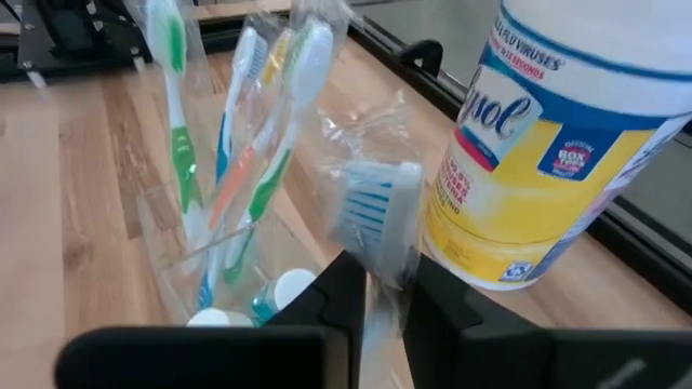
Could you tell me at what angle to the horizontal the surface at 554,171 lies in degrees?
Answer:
90
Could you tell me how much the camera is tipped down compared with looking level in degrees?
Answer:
46
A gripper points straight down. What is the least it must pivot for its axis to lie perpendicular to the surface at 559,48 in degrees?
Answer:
83
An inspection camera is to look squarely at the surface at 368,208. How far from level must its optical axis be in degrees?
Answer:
22
